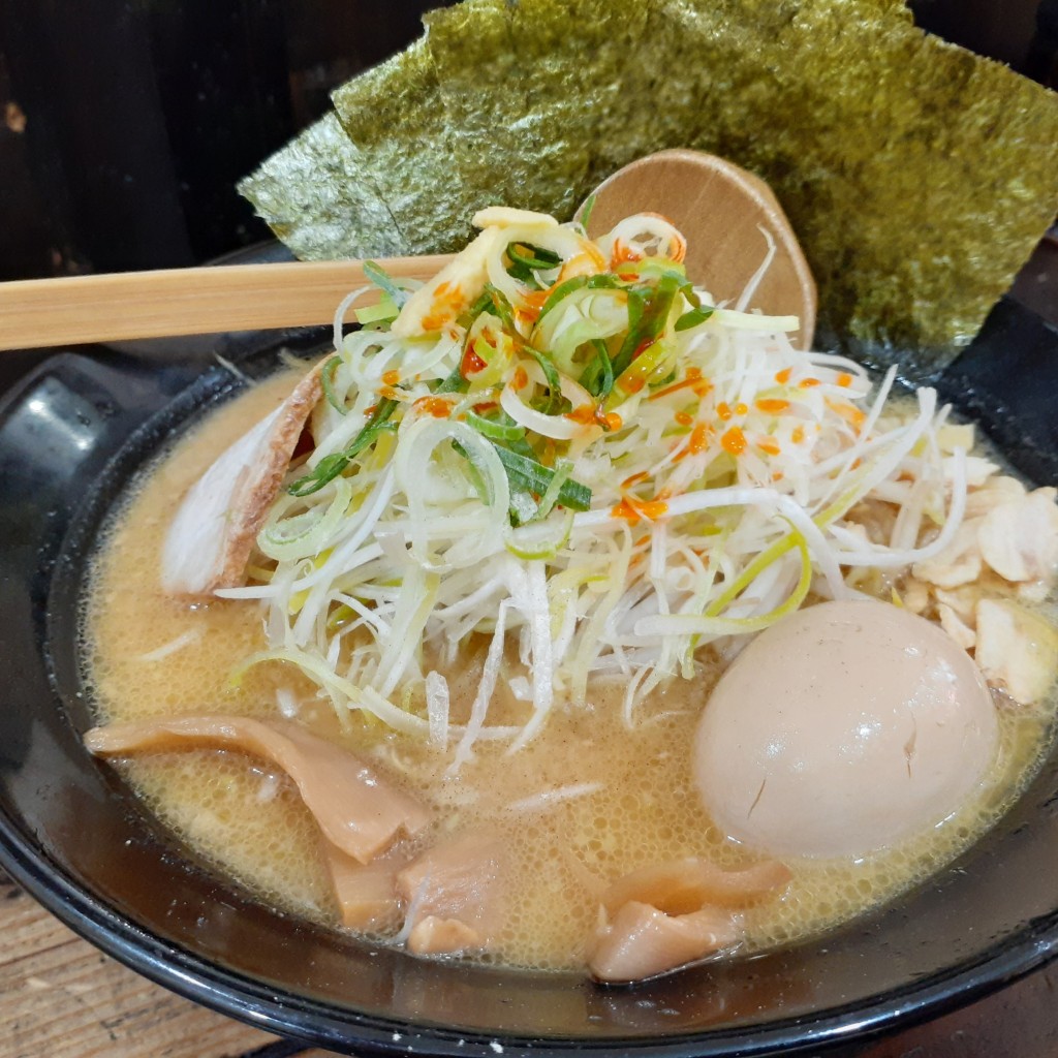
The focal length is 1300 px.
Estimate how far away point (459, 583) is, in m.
0.240
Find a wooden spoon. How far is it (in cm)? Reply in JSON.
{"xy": [715, 228], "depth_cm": 28.9}
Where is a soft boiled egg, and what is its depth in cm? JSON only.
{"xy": [844, 732], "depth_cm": 20.9}
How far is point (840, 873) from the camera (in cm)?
21.1
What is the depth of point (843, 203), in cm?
29.7
